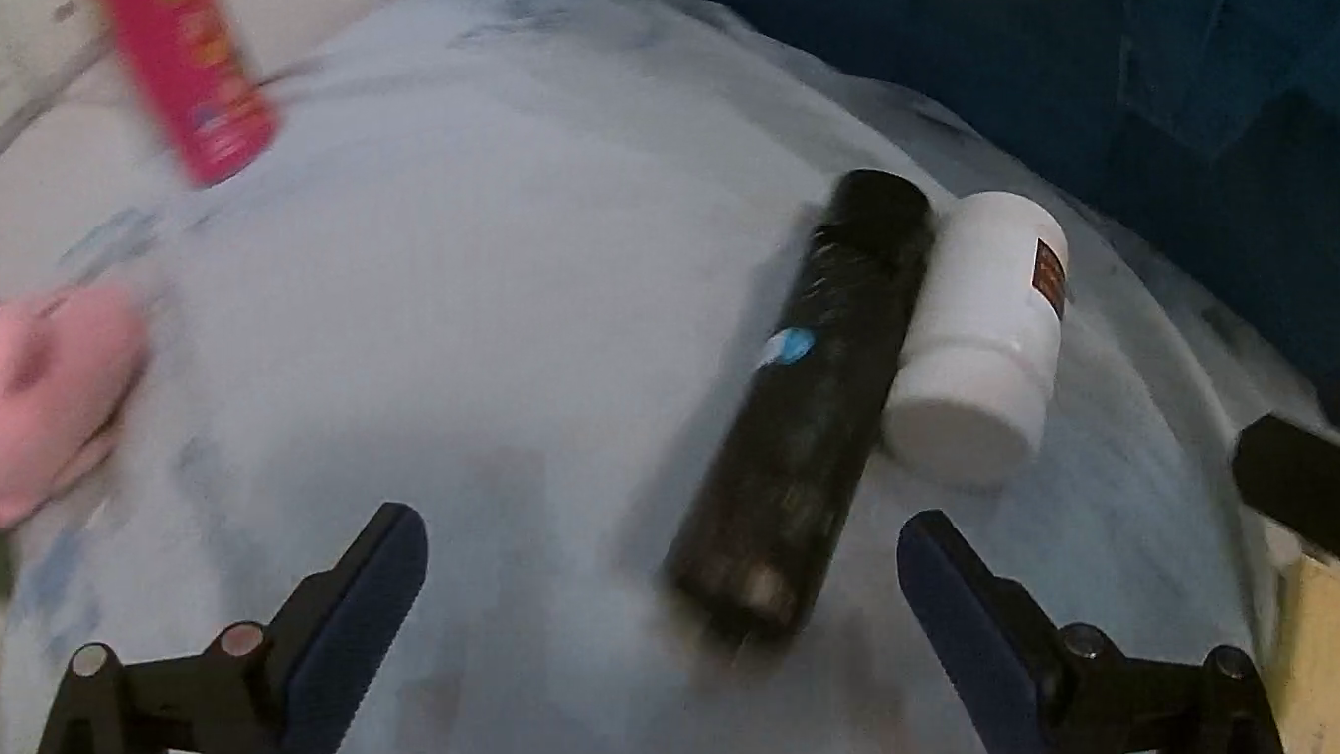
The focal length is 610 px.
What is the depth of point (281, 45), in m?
0.354
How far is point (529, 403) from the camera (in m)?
0.182
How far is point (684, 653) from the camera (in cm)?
13.8
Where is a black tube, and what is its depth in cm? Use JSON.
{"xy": [753, 549], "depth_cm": 12.0}
